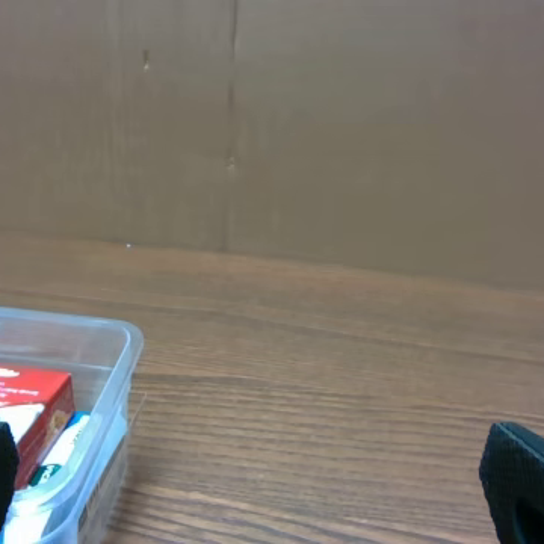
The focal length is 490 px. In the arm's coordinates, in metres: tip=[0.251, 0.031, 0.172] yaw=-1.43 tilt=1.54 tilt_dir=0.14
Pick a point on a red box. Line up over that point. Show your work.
Red box: pixel (15, 395)
Going straight down, the gripper lands: below the image
Gap right in the image ≈ -0.122 m
Gap up in the image ≈ 0.148 m
Image right, in the arm's axes = (cos(yaw), sin(yaw)) = (cos(-1.43), sin(-1.43)) = (0.140, -0.990)
Image up, in the arm's axes = (-sin(yaw), cos(yaw)) = (0.990, 0.140)
Move = gap right × image right + gap up × image up = -0.122 × (0.140, -0.990) + 0.148 × (0.990, 0.140) = (0.129, 0.142) m
Goal = tip + move = (0.251, 0.031) + (0.129, 0.142) = (0.380, 0.173) m
Distance to move = √(0.129² + 0.142²) = 0.192 m
Lined up before the move (within 0.02 m)? 0.192 ≥ 0.02, so no
